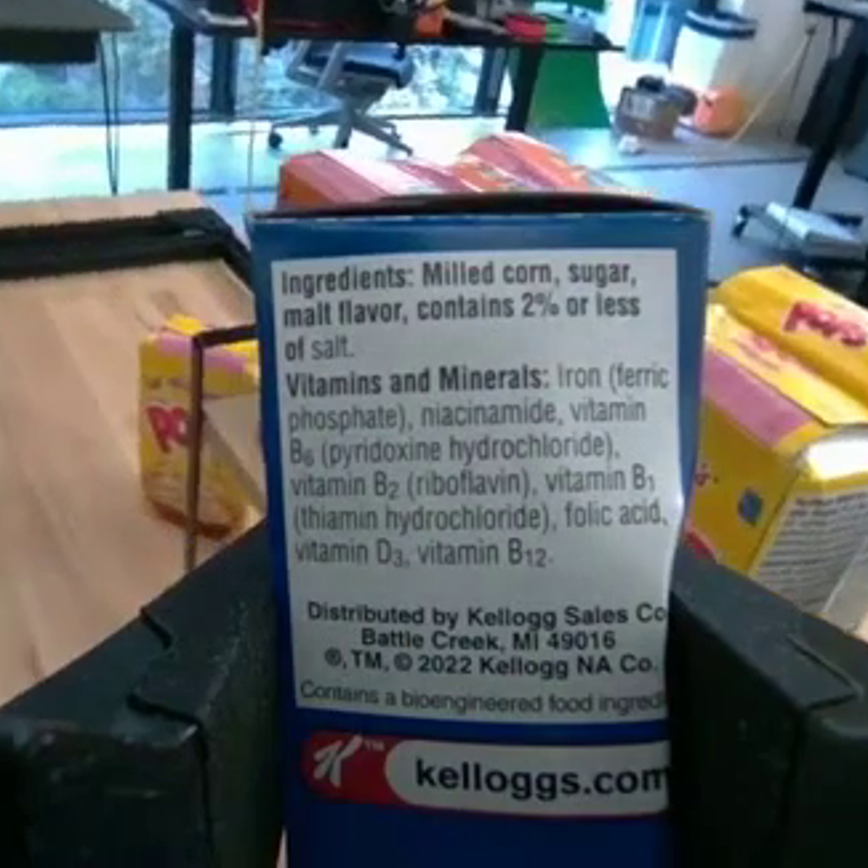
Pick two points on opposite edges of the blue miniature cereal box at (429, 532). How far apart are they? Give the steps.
Actual size: about 3.8 cm
Edge pixels: (267, 532), (680, 532)
Size in the image = 680 - 267 = 413 px
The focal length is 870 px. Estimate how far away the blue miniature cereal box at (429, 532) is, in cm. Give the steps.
Depth = focal length * actual size / size in the image = 870 * 3.8 / 413 = 8.0 cm
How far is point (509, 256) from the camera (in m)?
0.078
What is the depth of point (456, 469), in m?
0.080
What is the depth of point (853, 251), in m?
3.328
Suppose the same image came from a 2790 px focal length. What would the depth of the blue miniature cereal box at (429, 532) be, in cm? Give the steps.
Depth = focal length * actual size / size in the image = 2790 * 3.8 / 413 = 25.7 cm
